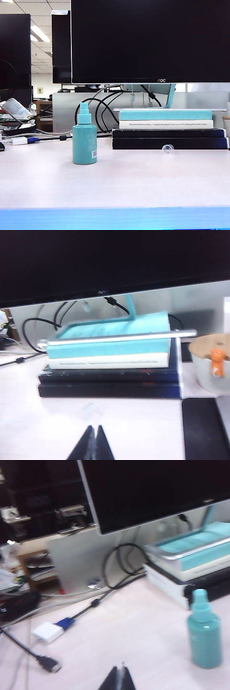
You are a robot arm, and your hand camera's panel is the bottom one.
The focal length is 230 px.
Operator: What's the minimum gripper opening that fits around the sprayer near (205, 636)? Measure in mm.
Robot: The sprayer near (205, 636) is roughly 43 millimetres across.
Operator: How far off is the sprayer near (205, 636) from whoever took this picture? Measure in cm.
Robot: The camera is separated from the sprayer near (205, 636) by 30.9 centimetres.
